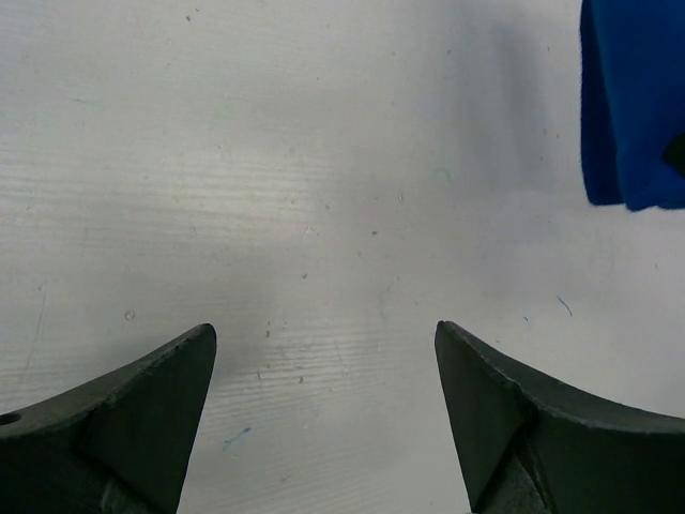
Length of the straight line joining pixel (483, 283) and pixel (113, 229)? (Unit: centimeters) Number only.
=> 22.3
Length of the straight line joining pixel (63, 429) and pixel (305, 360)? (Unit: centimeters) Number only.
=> 16.3
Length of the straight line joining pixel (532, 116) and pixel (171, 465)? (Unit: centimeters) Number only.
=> 31.6
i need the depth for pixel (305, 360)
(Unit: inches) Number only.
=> 8.9
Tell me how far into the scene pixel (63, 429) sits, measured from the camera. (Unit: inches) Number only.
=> 2.6
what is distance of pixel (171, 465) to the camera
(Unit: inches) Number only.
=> 4.2
